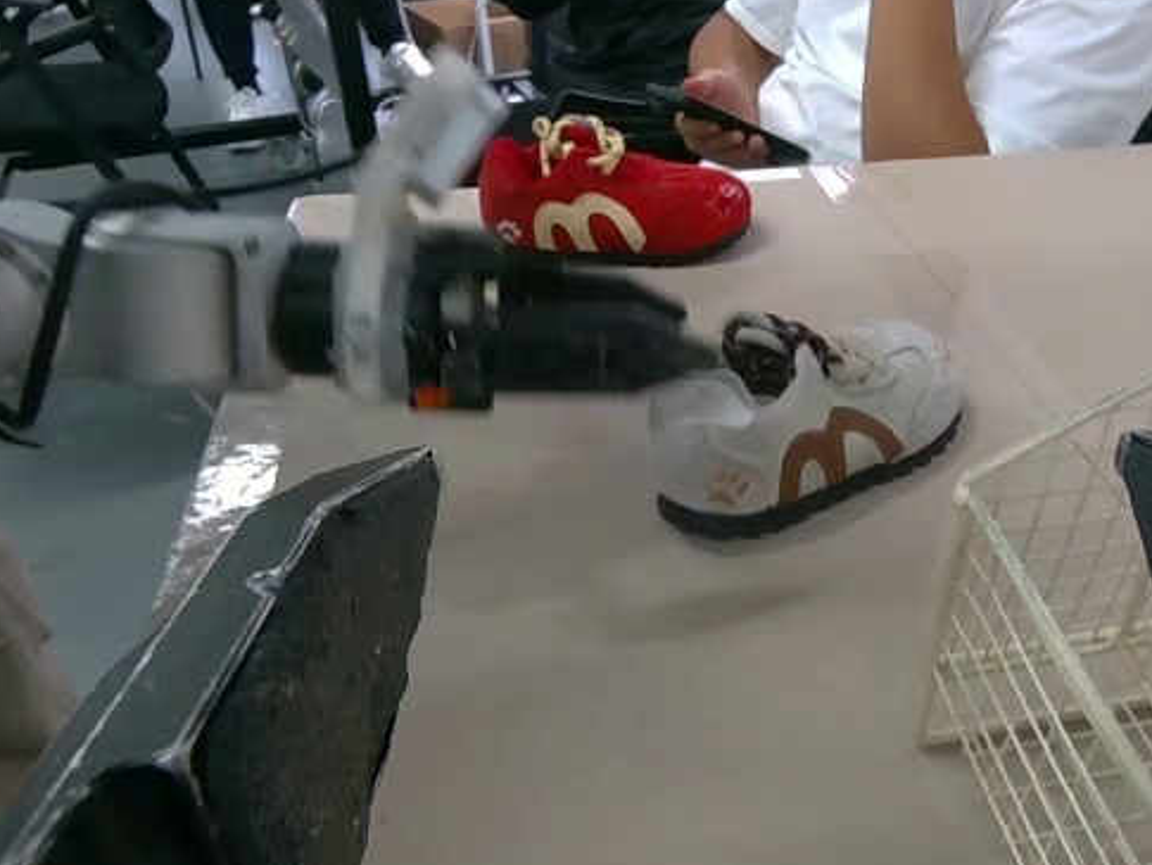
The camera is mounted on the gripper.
Query: If you cropped inward from the left edge of this photo, which would be cut off first, the white shoe at (811, 417) or the red shoe at (573, 191)?
Result: The red shoe.
Query: To touch the white shoe at (811, 417), would the camera have to travel farther than the red shoe at (573, 191) is from it?
Result: No.
Query: Which way should I push the white shoe at (811, 417) to get it farther from the red shoe at (573, 191): left or right, from the camera's view?
Result: Right.
